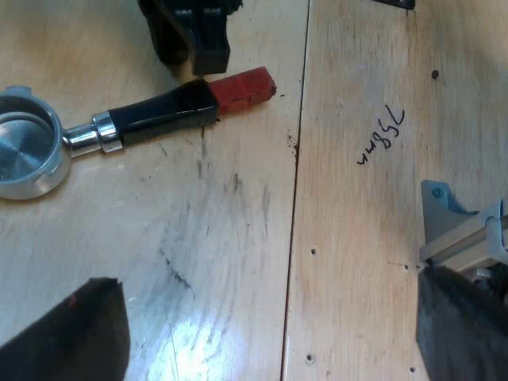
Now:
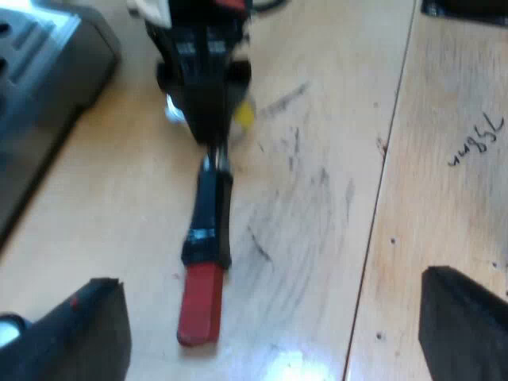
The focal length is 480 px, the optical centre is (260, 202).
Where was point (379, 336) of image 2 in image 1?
[309, 358]
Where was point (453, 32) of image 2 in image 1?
[352, 10]
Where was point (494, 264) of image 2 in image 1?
[406, 266]
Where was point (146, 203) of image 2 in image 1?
[29, 232]
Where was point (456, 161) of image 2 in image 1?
[365, 159]
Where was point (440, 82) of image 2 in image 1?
[343, 70]
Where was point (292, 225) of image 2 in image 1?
[209, 243]
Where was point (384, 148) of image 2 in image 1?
[296, 146]
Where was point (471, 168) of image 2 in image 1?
[378, 166]
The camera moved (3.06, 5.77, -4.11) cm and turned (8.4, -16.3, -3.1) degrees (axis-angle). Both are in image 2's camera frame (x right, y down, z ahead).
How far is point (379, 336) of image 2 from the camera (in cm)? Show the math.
In image 1: (309, 358)
Lens distortion: small
Without the rotation = (309, 358) rotated by (-8.4, 16.3, 3.1) degrees = (451, 463)
Disparity in y = 463 - 336 = 127 px
Pixels from centre = 463 - 202 = 261 px
Depth = (focal length * move down - pixels from centre * move ahead) / disparity = (480 * 5.77 - 261 * (-4.11)) / 127 = (2769.6 - (-1072.71)) / 127 = 3842.31 / 127 = 30.3 cm
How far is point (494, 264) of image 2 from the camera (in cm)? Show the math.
In image 1: (406, 266)
Lens distortion: small
Without the rotation = (406, 266) rotated by (-8.4, 16.3, 3.1) degrees = (577, 369)
Disparity in y = 369 - 264 = 105 px
Pixels from centre = 369 - 202 = 167 px
Depth = (focal length * move down - pixels from centre * move ahead) / disparity = (480 * 5.77 - 167 * (-4.11)) / 105 = (2769.6 - (-686.37)) / 105 = 3455.97 / 105 = 32.9 cm
